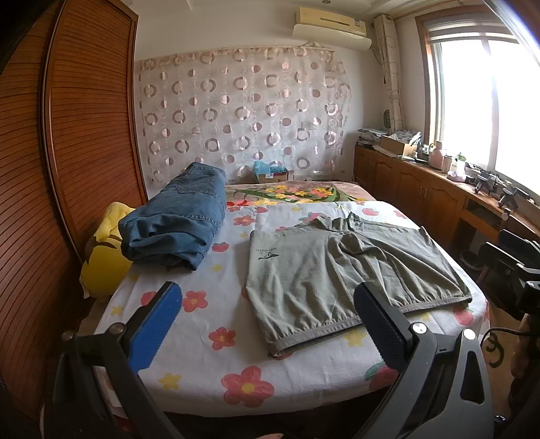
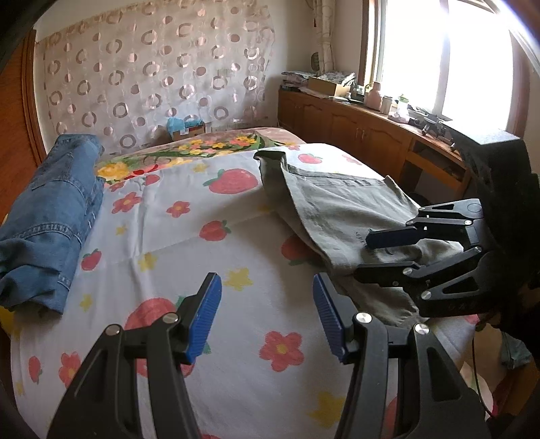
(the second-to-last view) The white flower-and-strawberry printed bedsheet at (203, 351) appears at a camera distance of 8 inches.
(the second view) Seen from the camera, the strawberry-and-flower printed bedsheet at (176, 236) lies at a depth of 9 inches.
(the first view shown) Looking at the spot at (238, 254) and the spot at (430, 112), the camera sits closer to the spot at (238, 254).
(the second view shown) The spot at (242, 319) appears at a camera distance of 6 inches.
